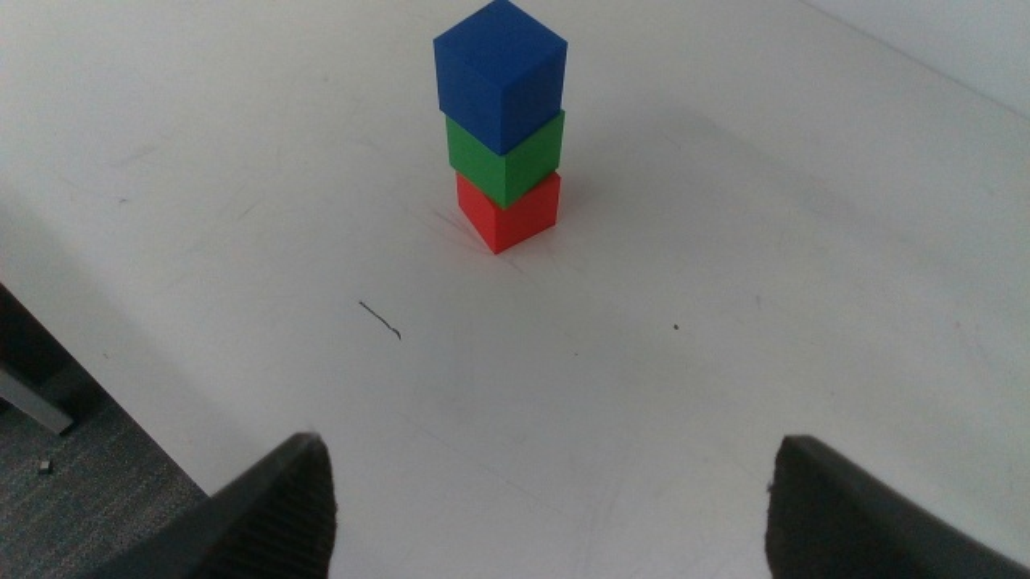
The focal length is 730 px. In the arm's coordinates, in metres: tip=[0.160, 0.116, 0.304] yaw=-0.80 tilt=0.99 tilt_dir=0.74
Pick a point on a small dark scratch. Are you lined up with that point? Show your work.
Small dark scratch: at (380, 319)
Going straight down, the gripper lands: below the picture
Offset right in the picture ~ -0.078 m
Offset up in the picture ~ 0.211 m
Picture right, in the arm's axes = (cos(yaw), sin(yaw)) = (cos(-0.80), sin(-0.80)) = (0.697, -0.717)
Picture up, in the arm's axes = (-sin(yaw), cos(yaw)) = (0.717, 0.697)
Move = offset right * picture right + offset up * picture up = -0.078 * (0.697, -0.717) + 0.211 * (0.717, 0.697) = (0.097, 0.203) m
Goal = tip + move = (0.160, 0.116) + (0.097, 0.203) = (0.257, 0.319) m
Length of the move = sqrt(0.097**2 + 0.203**2) = 0.225 m
Lined up (within 0.02 m)? 0.225 >= 0.02, so no
